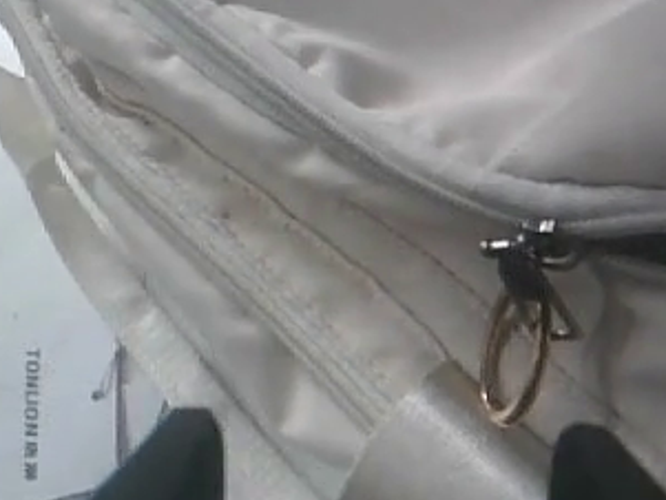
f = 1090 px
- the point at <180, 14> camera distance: 26.1 cm
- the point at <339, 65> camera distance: 25.0 cm
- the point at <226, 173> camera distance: 28.6 cm
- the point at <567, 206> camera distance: 20.2 cm
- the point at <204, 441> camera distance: 10.9 cm
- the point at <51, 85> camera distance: 31.5 cm
